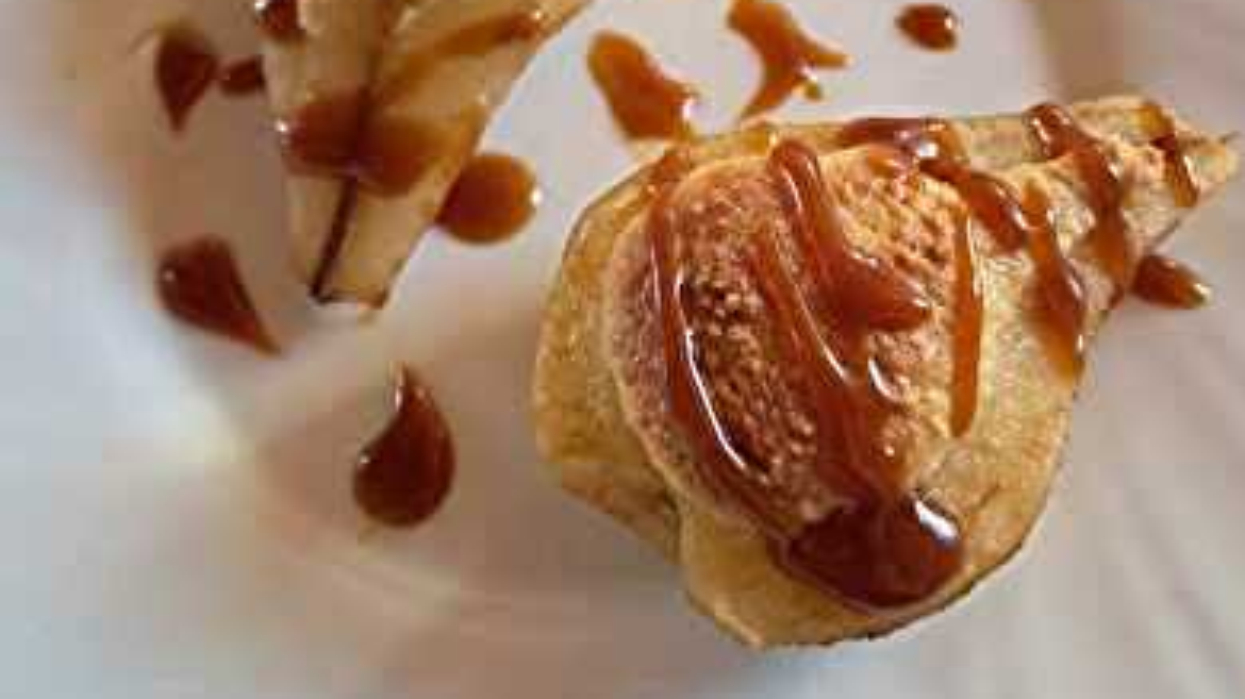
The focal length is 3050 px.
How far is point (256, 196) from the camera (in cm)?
43.7
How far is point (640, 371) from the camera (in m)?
0.39
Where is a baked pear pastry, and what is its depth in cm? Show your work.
Pixel: (847, 346)
Endpoints: (585, 499), (1224, 142)
Size in pixels = √((1224 − 585)² + (499 − 142)²) = 732 px
Real size ≈ 9.3 cm
Distance = focal length × real size / size in pixels = 3050 × 9.3 / 732 = 38.8 cm
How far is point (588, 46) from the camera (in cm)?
44.9
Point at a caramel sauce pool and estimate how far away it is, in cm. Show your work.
Pixel: (407, 458)
Endpoints: (394, 525), (419, 378)
Size in pixels = √((419 − 394)² + (525 − 378)²) = 149 px
Real size ≈ 2.0 cm
Distance = focal length × real size / size in pixels = 3050 × 2.0 / 149 = 40.9 cm
